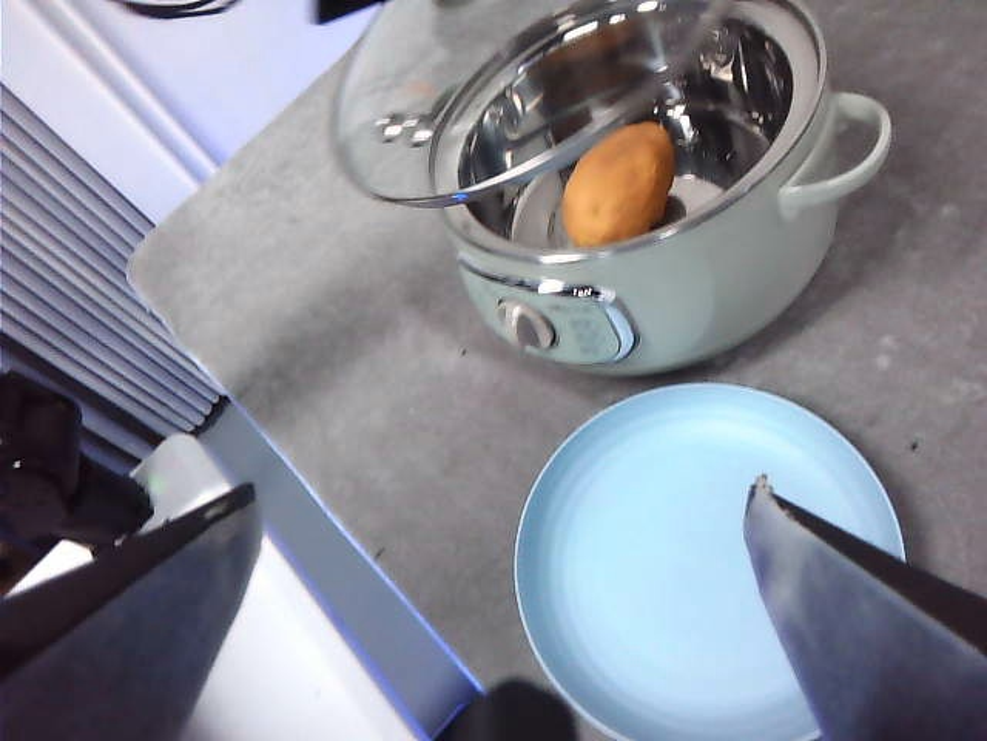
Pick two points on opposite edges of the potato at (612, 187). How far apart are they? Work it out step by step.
Actual size: about 7.5 cm
Edges: (560, 205), (674, 167)
Apparent size = sqrt((674 - 560)^2 + (205 - 167)^2) = 120 px
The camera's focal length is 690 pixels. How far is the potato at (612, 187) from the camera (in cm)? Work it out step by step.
Distance from the camera = focal length * actual size / apparent size = 690 * 7.5 / 120 = 43.1 cm
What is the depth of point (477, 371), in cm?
52.2
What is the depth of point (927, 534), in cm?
35.4
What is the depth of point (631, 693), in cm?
36.1
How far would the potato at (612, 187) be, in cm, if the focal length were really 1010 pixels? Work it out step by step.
Distance from the camera = focal length * actual size / apparent size = 1010 * 7.5 / 120 = 63.1 cm
